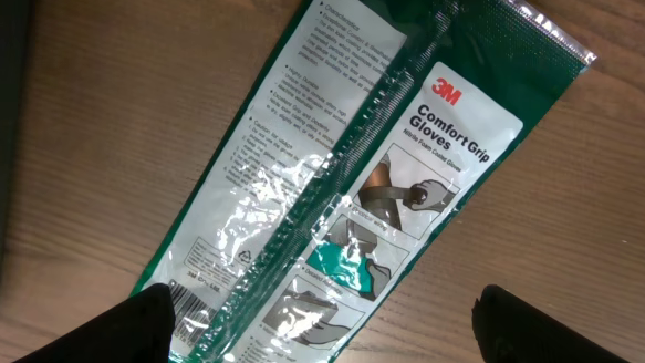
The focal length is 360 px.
How far away does the surface at x=461, y=127 sit from the point where this was shot in mm? 195
Estimate how far from the lens the surface at x=18, y=333 is. I need it in mm. 255
Can you tell how far the surface at x=408, y=182 is from the camera in mm? 206
Can you estimate how far the surface at x=159, y=147 is from the surface at x=74, y=313 in mm? 141
I need to know which of the surface at x=448, y=172 and the surface at x=74, y=313 is farther from the camera. surface at x=74, y=313
What is the distance between the camera and the surface at x=147, y=248 in mm? 231
Using depth, how far is the surface at x=461, y=127 from the surface at x=147, y=248 in mm? 205
Please report the distance between the lens and the surface at x=159, y=147. I need it in mm. 211
